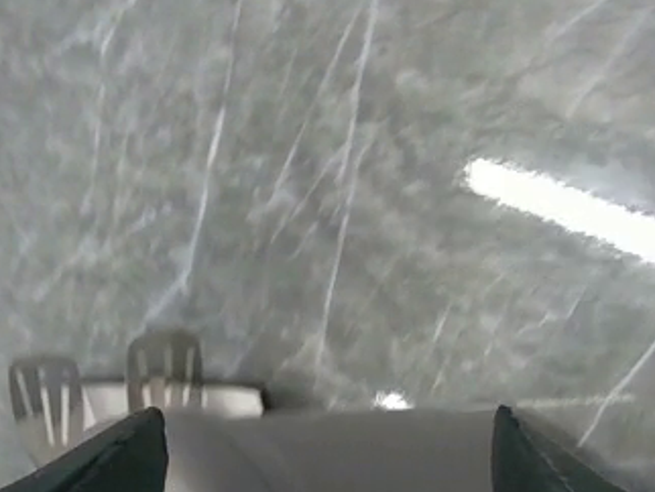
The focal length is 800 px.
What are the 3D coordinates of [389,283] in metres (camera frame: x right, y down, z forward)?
(0.027, 0.017, 0.344)

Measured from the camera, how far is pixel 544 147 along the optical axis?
300mm

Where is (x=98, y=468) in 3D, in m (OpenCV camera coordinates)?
(-0.032, 0.032, 0.112)

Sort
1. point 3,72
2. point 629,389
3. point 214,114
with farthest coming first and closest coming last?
1. point 3,72
2. point 214,114
3. point 629,389

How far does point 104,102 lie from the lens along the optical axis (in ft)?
1.732

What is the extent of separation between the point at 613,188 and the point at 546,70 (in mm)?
54

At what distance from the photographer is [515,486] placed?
0.121m

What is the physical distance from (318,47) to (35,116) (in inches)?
11.41

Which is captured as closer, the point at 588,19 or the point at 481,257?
the point at 588,19

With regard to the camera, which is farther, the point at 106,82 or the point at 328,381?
the point at 106,82

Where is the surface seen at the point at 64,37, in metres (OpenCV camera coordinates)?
(-0.182, -0.143, 0.575)

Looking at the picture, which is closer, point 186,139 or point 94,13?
point 186,139

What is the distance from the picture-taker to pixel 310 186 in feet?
1.264

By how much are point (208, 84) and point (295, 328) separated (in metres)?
0.154

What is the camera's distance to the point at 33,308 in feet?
1.871

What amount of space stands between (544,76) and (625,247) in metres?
0.074

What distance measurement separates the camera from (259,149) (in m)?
0.414

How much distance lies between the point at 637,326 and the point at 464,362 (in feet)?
0.234

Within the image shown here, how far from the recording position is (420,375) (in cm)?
32.7

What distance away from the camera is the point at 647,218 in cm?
26.8

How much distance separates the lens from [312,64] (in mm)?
393

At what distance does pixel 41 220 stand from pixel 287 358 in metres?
0.273

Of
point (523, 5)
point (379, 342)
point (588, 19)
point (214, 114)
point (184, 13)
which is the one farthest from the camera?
point (184, 13)
